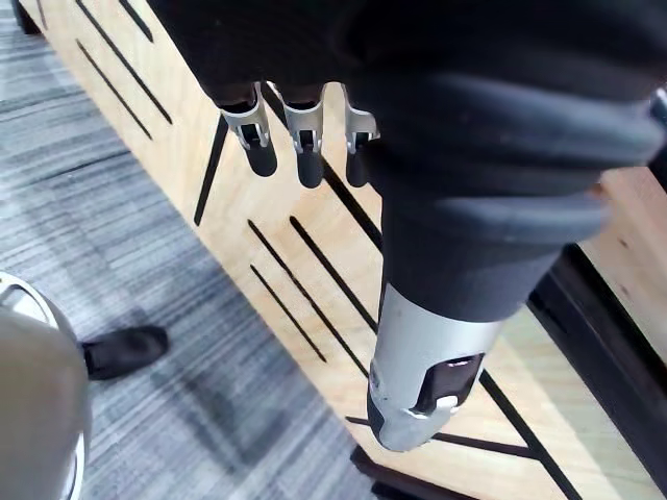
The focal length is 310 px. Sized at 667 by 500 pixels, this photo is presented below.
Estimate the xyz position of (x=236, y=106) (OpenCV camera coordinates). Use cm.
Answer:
(-4.3, -6.2, 12.8)

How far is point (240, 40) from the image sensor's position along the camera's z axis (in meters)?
0.071

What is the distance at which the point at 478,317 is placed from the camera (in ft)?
0.217

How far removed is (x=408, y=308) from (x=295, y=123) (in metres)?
0.119

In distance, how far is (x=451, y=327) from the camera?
6.8 cm

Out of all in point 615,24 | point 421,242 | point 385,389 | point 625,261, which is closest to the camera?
point 615,24

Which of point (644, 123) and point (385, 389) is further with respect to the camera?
point (385, 389)

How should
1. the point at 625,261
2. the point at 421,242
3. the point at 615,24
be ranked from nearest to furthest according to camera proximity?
the point at 615,24, the point at 421,242, the point at 625,261

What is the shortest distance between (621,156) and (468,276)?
0.029 meters

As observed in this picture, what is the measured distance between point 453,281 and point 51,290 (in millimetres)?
697

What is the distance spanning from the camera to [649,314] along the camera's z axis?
0.436ft

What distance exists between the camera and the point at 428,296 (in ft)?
0.218

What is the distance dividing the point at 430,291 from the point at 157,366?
0.636 metres

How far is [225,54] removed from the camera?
78 mm

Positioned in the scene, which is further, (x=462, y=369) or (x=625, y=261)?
(x=625, y=261)

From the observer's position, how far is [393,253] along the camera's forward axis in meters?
0.068

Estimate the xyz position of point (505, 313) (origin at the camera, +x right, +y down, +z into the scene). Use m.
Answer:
(0.035, 0.011, 0.067)

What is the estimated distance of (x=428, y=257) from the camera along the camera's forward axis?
6.1 centimetres

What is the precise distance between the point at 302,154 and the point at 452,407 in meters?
0.136

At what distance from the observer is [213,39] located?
7.4 cm

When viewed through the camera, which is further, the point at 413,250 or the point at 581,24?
the point at 413,250

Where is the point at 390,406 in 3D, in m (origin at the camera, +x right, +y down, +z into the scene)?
(0.013, 0.040, 0.086)
